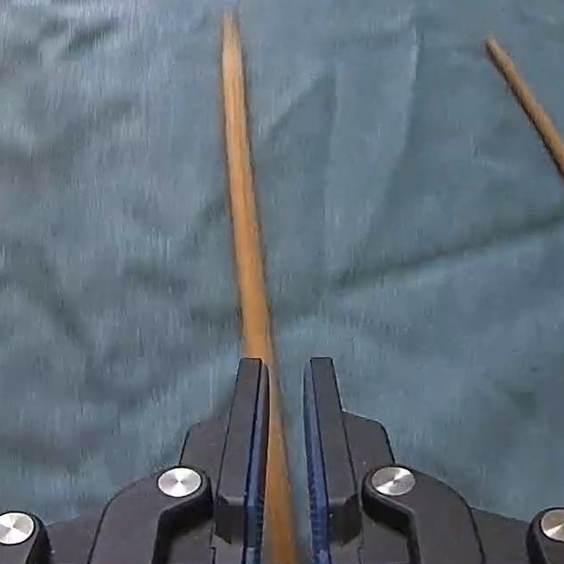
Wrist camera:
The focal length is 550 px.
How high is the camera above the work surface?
About 6.2 inches.

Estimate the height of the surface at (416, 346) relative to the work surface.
About 0.0 inches.

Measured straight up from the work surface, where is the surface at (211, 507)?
About 3.0 inches.

